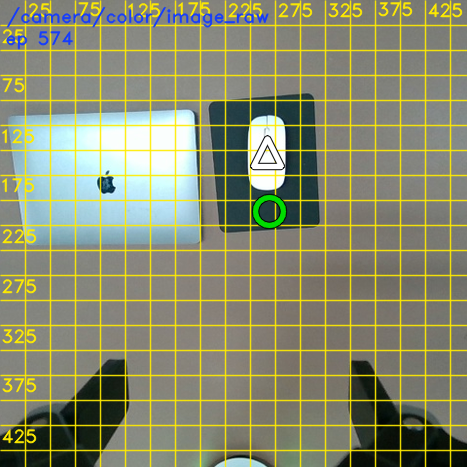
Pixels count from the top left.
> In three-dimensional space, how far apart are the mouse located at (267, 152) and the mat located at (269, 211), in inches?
3.8 in
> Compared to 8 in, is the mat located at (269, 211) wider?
nope
